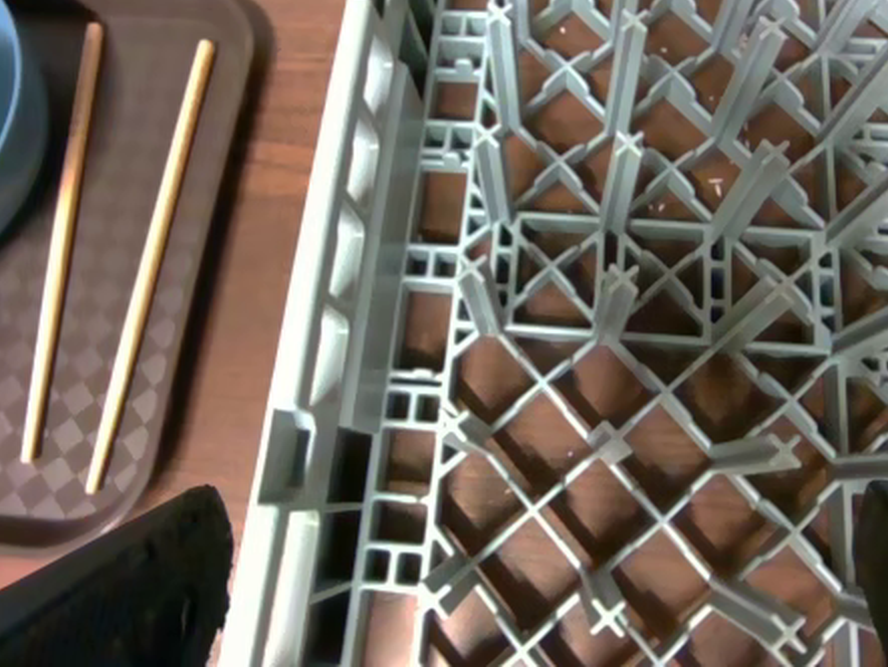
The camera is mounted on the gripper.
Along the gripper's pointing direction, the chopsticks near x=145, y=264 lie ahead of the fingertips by 227mm.
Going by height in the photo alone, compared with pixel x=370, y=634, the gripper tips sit higher.
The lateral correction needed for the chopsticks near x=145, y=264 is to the left.
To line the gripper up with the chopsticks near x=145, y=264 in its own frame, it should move 191mm left and 45mm down.
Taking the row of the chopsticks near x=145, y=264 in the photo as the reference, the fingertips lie below it.
